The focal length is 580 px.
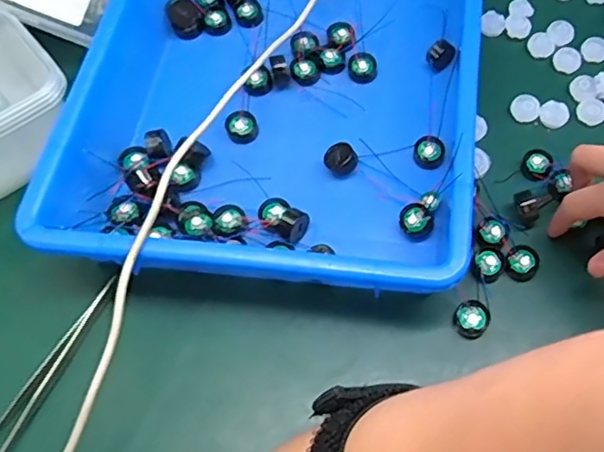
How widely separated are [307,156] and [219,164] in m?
0.059

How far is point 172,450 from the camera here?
34.0cm

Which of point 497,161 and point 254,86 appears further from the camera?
point 254,86

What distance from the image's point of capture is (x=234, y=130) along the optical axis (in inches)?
16.47

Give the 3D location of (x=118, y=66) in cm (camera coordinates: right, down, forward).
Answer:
(-11.6, -10.4, 41.0)

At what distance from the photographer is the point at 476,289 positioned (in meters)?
0.347

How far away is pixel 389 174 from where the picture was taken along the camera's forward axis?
392 millimetres

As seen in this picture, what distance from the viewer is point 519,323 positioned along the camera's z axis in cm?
34.7

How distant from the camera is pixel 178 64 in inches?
18.39

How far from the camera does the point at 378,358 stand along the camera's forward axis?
1.122 ft

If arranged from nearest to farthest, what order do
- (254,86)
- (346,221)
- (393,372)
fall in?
(393,372) < (346,221) < (254,86)

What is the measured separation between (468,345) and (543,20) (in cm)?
28.2

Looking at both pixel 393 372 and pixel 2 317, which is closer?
pixel 393 372

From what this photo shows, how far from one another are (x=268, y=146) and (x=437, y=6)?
0.174 meters

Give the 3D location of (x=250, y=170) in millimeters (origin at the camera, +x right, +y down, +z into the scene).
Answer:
(-33, -38, 411)

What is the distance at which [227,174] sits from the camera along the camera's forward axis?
1.349 feet

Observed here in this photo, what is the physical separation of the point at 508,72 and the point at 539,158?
3.30 inches

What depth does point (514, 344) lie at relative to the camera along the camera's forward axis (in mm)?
343

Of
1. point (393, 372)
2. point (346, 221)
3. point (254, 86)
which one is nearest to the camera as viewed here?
point (393, 372)

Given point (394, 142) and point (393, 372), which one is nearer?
point (393, 372)

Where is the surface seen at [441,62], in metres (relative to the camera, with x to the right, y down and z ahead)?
(0.105, -0.123, 0.423)

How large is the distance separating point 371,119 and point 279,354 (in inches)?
6.84

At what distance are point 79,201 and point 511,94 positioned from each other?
29.6cm
